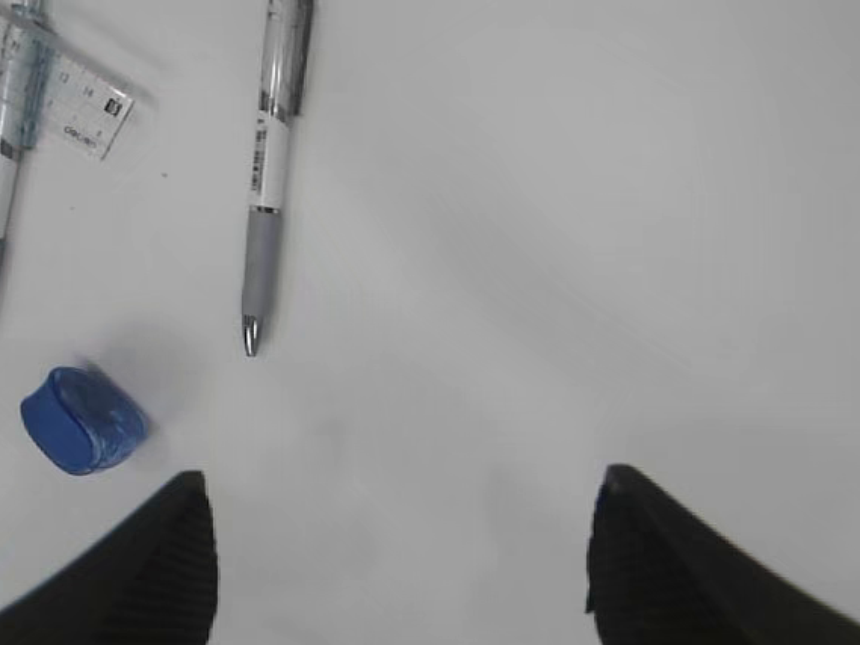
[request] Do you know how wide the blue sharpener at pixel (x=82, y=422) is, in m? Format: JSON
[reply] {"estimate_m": 0.039}
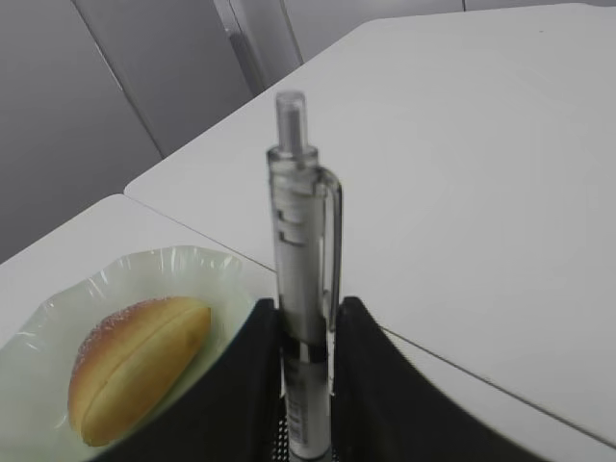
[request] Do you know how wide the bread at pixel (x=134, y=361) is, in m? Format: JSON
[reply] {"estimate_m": 0.070}
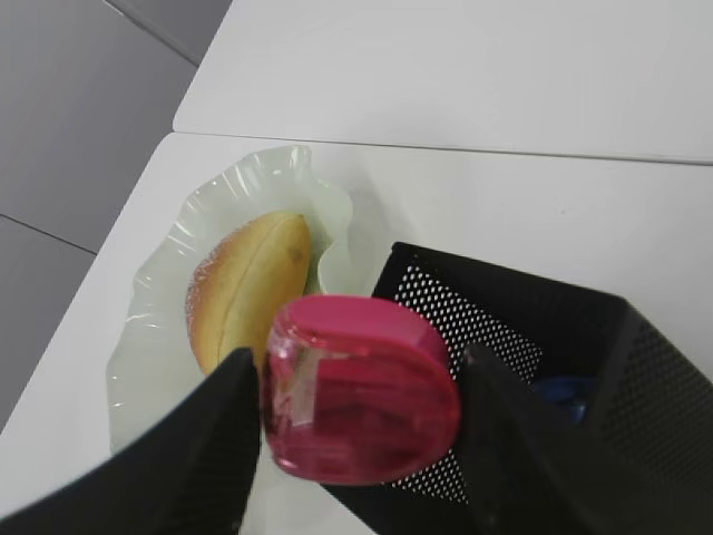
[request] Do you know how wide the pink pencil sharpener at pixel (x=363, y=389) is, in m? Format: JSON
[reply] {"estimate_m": 0.039}
